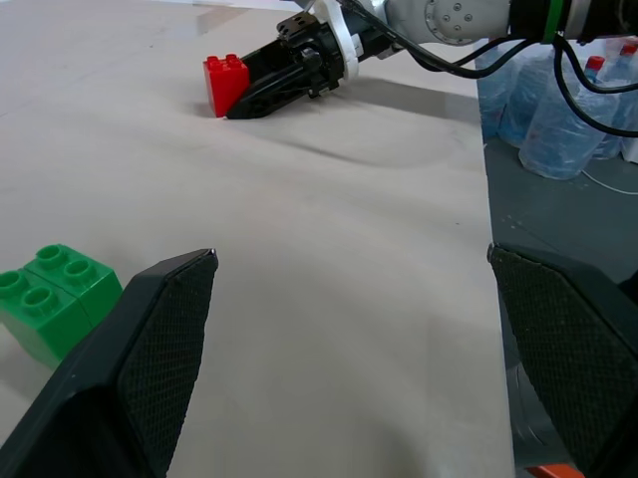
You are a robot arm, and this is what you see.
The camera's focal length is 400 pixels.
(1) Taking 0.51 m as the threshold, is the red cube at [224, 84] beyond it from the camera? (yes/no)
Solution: no
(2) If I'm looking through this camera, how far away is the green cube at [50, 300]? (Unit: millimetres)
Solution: 132
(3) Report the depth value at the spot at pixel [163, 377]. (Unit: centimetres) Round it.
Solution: 7
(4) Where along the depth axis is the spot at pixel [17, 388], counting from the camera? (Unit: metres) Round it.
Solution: 0.16
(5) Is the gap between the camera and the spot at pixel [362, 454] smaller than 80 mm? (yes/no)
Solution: no
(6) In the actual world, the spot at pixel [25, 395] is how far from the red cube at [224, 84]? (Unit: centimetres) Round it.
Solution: 24
